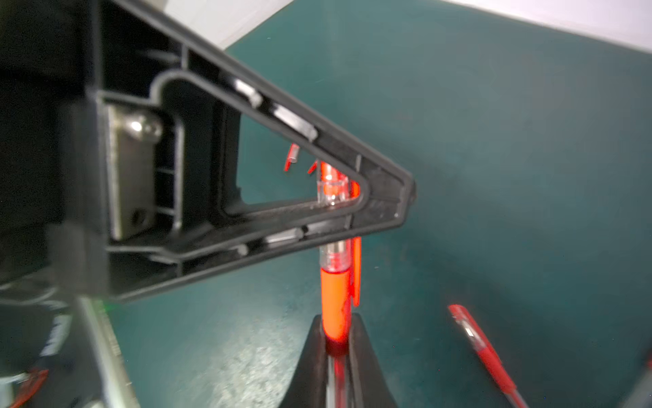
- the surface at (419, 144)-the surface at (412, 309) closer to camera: surface at (412, 309)
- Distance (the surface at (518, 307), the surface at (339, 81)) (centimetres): 36.8
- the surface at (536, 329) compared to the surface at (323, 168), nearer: surface at (323, 168)
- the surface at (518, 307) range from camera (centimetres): 20.7
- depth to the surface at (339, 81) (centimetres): 39.0
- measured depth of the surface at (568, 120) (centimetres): 28.9
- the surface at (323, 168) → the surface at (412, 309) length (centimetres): 19.6
